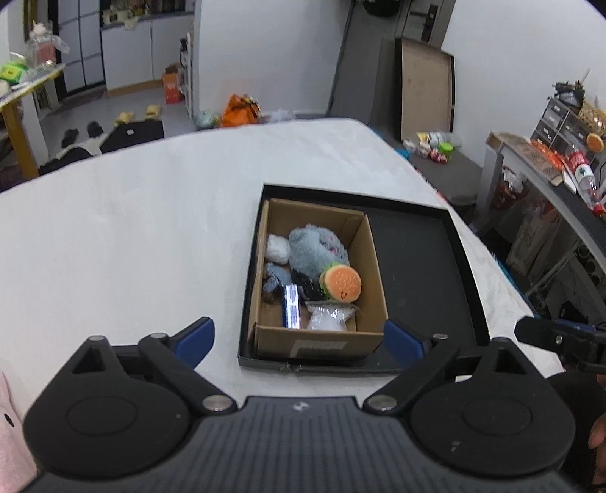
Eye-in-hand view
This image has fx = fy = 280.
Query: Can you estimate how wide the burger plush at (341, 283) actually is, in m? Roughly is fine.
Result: 0.06m
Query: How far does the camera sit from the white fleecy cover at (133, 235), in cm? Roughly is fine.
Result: 45cm
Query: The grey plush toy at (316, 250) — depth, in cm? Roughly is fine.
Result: 38cm
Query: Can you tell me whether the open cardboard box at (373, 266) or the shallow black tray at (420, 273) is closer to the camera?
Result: the open cardboard box
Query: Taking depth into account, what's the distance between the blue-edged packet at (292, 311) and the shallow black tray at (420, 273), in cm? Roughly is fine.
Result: 28cm
